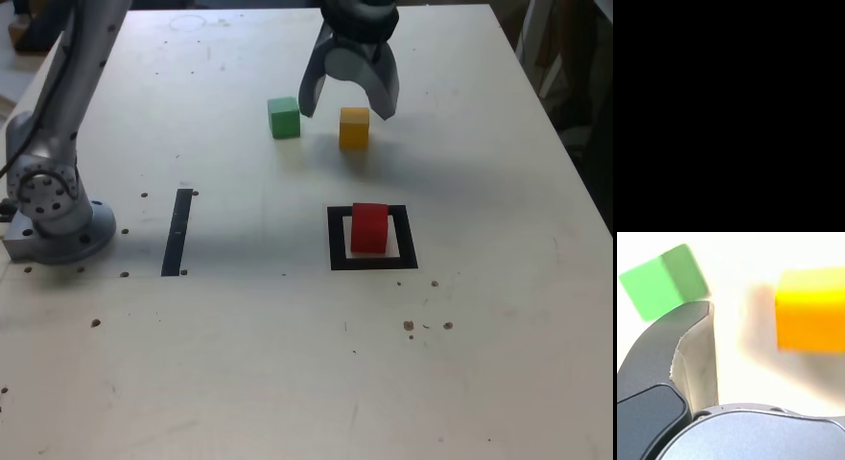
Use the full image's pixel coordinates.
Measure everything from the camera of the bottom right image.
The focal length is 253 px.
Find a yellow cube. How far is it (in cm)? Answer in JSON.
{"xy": [815, 311], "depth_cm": 13.6}
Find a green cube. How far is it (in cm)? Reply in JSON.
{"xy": [664, 282], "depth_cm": 16.1}
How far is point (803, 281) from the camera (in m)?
0.14
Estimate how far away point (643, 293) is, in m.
0.17
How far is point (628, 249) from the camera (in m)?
0.21
